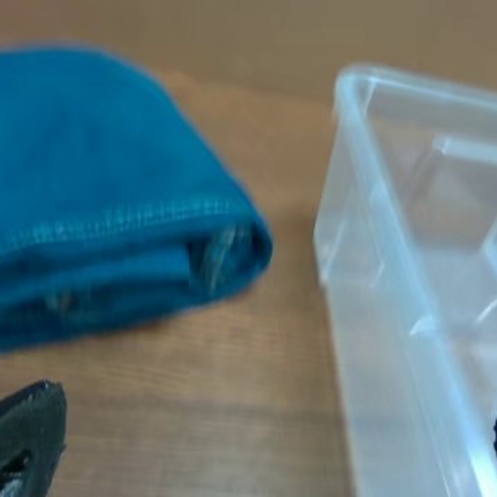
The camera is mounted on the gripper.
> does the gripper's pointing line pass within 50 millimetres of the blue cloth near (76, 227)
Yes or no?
no
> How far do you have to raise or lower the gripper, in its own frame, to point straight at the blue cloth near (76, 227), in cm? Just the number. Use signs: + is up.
-2.3
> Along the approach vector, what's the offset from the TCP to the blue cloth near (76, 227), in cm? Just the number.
15.2
